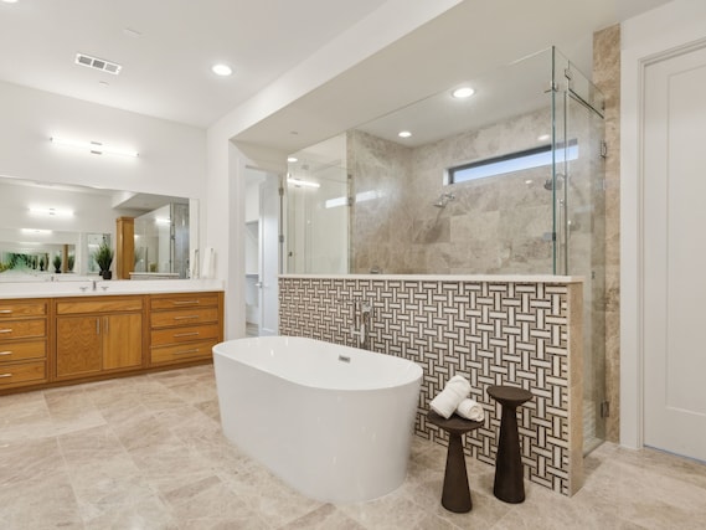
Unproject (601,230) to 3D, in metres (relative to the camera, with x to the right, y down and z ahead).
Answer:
(1.52, -0.21, 2.47)

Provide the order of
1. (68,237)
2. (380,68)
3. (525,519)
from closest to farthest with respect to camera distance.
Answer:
(525,519), (380,68), (68,237)

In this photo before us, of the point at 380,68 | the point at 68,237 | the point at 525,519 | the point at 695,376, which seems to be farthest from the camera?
the point at 68,237

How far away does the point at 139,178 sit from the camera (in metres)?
4.17

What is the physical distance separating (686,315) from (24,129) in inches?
208

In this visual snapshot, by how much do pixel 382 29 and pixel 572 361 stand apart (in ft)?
7.49

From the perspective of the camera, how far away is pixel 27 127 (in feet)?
11.5

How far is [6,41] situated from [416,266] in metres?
3.95

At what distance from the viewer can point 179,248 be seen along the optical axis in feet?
14.4

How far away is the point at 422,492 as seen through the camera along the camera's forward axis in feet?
5.99

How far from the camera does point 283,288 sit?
3718mm

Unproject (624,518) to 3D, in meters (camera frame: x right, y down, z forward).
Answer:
(1.11, 1.04, 1.66)

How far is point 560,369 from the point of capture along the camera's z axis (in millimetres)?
1858

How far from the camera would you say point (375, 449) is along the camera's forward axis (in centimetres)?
174

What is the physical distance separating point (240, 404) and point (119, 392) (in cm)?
170

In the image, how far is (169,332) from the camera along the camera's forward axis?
3941 mm

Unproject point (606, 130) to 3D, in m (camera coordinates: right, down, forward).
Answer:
(1.56, -0.83, 2.48)

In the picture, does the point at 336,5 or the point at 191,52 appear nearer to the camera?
the point at 336,5

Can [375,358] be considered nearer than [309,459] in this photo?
No

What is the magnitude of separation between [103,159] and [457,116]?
3.56m

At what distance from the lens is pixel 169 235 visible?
14.2 feet

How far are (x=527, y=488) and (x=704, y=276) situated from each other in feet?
4.98

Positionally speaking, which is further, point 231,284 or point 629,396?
point 231,284
